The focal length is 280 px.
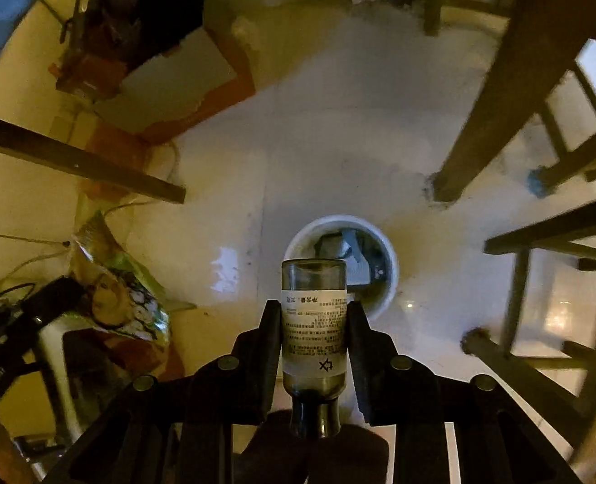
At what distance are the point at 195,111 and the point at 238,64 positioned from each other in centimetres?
17.5

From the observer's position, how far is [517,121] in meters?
0.18

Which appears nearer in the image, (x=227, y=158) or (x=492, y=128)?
(x=492, y=128)

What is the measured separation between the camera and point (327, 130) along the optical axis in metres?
0.59

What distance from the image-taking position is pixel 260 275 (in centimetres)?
60.6

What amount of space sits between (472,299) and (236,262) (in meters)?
0.52

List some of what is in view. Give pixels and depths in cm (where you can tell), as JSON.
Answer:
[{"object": "pale floor", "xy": [327, 132], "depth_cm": 58.8}, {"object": "small glass bottle", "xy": [314, 332]}, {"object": "white bin", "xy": [388, 259], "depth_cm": 39.7}]

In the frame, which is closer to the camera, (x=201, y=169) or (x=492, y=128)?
(x=492, y=128)

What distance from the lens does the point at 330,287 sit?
10.6 centimetres

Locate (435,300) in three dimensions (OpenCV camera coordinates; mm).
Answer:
(275, 118, 504)

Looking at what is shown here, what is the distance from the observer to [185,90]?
0.57m

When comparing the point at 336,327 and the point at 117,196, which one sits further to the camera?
the point at 117,196

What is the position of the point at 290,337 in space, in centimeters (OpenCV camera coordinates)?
(-0.3, 3.7, 10.5)

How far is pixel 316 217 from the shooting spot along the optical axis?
1.901ft

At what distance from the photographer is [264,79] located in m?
0.65

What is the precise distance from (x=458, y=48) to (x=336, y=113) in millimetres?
394

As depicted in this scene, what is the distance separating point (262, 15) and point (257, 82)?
0.30 metres

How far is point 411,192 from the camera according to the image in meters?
0.53
